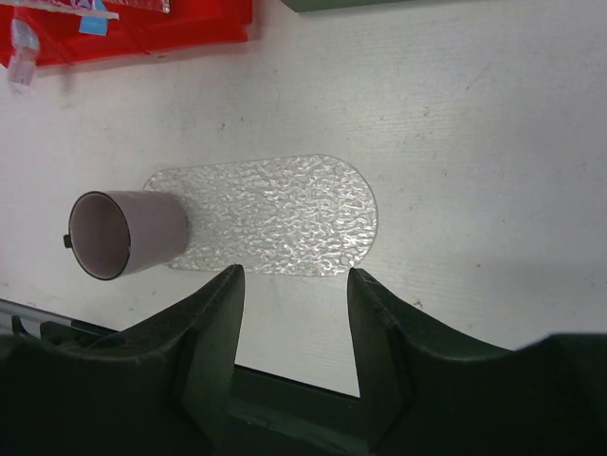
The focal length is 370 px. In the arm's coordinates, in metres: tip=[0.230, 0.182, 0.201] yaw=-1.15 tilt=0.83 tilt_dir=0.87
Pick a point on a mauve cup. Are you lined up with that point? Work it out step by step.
Mauve cup: at (148, 233)
Spot straight below the gripper: (395, 220)
Error right in the picture ~ -0.226 m
Error up in the picture ~ -0.018 m
Picture right, in the arm's axes = (cos(yaw), sin(yaw)) = (cos(-1.15), sin(-1.15)) = (0.408, -0.913)
Picture up, in the arm's axes = (-sin(yaw), cos(yaw)) = (0.913, 0.408)
Move = error right * picture right + error up * picture up = -0.226 * (0.408, -0.913) + (-0.018) * (0.913, 0.408) = (-0.109, 0.199) m
Target = tip + move = (0.230, 0.182) + (-0.109, 0.199) = (0.121, 0.381) m
Distance to move = sqrt((-0.109)**2 + 0.199**2) = 0.227 m
Lined up (within 0.02 m)? 0.227 >= 0.02, so no
